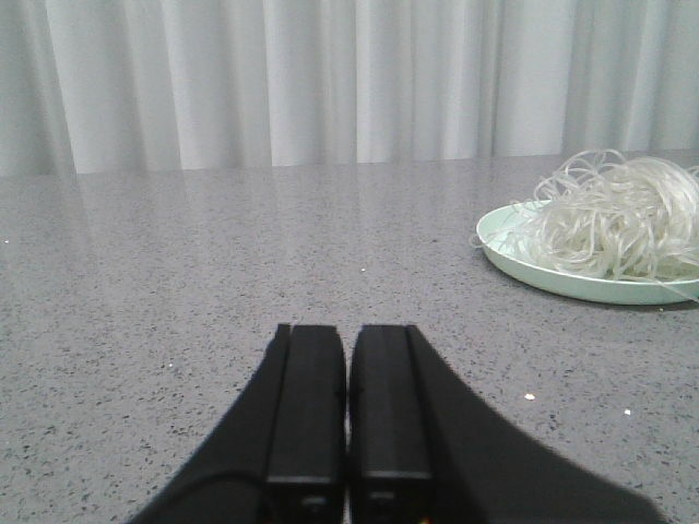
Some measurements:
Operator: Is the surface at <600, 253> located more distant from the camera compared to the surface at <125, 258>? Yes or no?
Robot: no
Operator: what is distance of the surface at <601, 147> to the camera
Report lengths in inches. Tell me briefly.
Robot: 32.1 inches.
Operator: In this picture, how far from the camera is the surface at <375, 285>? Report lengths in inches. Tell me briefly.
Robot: Around 15.4 inches.
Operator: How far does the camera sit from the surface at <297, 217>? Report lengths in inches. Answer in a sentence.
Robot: I'd estimate 21.8 inches.
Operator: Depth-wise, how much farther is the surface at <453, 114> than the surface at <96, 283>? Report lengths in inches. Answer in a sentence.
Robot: The gap is 14.3 inches.
